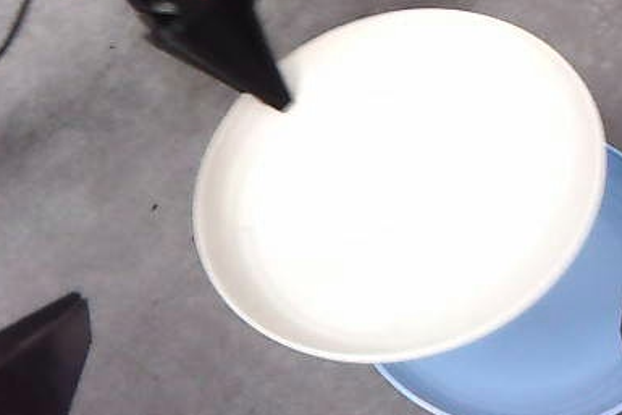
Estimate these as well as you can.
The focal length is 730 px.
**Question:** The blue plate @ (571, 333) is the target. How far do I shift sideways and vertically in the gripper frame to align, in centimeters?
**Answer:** You'd move 12.1 cm right and 17.9 cm down.

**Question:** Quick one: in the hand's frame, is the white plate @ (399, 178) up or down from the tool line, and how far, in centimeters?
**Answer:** The gripper should go 7.7 cm down.

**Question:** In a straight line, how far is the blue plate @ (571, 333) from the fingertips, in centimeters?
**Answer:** My estimate: 32.3 cm.

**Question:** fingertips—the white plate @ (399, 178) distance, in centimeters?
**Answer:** Distance is 24.1 cm.

